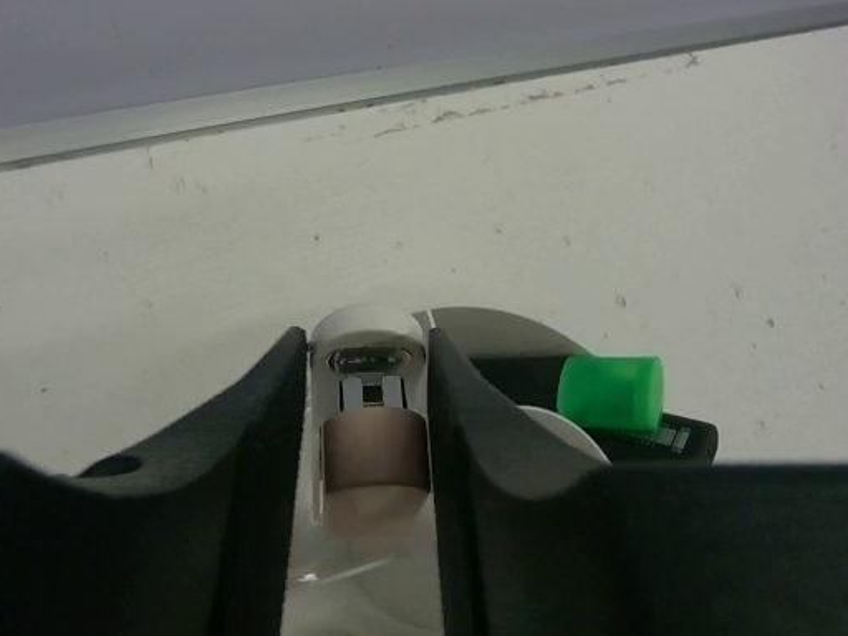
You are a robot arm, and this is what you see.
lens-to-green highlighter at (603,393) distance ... 22 centimetres
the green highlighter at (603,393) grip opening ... 2 centimetres
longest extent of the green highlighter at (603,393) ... 3 centimetres
